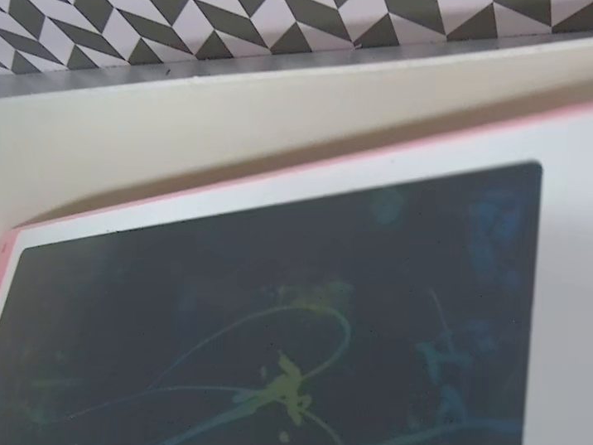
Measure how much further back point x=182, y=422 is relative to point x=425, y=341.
That's about 3.5cm.
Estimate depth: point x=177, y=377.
Close to 17.0cm.
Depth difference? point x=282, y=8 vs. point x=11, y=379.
It's 8.1cm deeper.
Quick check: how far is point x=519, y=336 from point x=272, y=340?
Around 6.8cm, point to point.
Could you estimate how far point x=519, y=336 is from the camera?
Roughly 11.3cm.
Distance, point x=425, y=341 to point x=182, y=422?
Roughly 7.9cm in a straight line.
